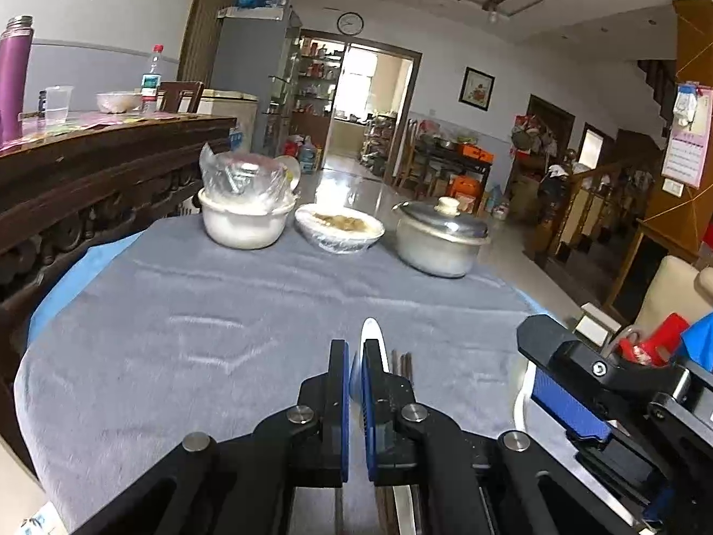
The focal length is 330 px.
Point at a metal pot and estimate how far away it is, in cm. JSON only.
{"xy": [441, 242], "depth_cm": 61.1}
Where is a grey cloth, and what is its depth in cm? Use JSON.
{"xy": [188, 335], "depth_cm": 34.9}
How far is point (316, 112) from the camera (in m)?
4.448
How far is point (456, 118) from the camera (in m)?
4.370
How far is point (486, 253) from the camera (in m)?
2.849
